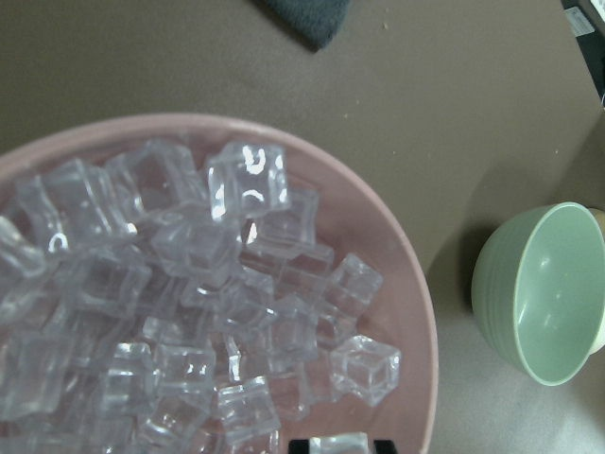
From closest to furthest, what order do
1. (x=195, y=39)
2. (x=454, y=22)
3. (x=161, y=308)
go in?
(x=161, y=308)
(x=195, y=39)
(x=454, y=22)

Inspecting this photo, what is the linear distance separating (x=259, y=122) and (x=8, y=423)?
17.4 cm

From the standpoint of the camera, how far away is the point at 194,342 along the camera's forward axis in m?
0.177

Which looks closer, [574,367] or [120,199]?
[120,199]

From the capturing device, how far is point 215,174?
0.152 metres

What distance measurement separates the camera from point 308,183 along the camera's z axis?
0.554 feet

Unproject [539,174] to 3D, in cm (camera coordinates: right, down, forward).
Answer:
(21.3, -4.6, 39.5)

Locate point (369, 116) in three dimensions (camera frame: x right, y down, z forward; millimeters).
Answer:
(43, -71, 285)

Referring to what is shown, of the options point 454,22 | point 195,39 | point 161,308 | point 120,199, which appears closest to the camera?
point 120,199

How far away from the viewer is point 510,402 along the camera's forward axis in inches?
15.48

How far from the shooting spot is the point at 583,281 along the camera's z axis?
1.190ft

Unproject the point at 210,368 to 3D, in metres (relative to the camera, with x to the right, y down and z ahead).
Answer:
(-0.039, 0.060, 0.183)

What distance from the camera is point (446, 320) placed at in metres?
0.338

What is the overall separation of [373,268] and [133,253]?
0.097m

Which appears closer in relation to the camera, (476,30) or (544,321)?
(476,30)

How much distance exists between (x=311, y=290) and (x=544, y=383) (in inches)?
8.79

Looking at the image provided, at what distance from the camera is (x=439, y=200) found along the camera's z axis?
0.326 meters

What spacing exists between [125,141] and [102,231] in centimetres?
3.0

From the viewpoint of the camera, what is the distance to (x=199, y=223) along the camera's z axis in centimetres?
15.8

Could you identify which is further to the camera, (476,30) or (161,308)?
(476,30)

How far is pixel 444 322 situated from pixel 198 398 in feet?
0.714

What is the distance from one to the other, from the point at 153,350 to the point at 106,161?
2.96 inches

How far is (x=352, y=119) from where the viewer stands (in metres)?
0.278
